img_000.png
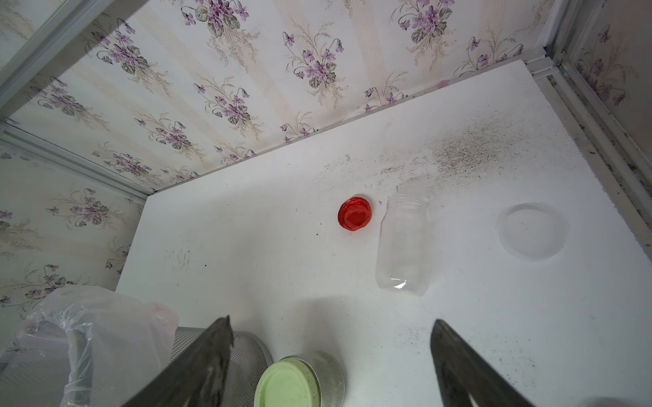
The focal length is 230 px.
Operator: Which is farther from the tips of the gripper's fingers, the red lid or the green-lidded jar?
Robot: the red lid
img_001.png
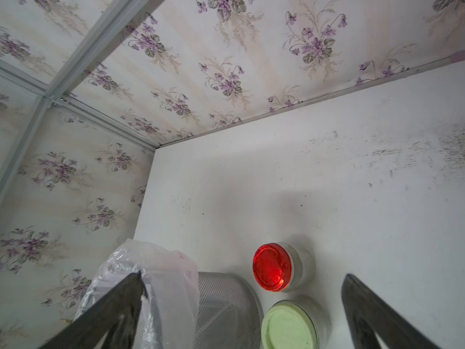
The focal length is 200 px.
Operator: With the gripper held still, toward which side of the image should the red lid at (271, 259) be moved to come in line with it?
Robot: left
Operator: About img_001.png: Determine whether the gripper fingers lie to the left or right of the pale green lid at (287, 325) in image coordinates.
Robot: left
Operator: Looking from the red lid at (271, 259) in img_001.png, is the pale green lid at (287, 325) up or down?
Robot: down
